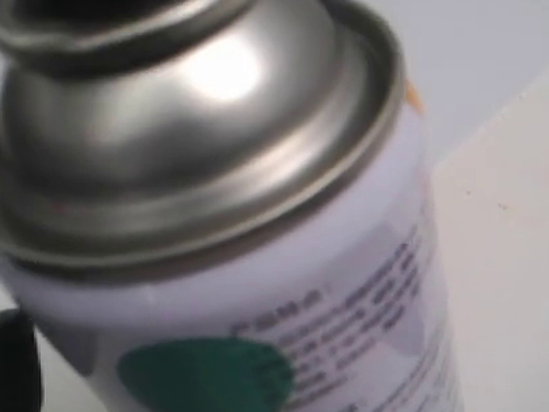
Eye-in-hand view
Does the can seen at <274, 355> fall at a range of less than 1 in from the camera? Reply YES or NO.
NO

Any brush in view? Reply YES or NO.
NO

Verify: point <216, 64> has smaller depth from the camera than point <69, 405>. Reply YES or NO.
YES

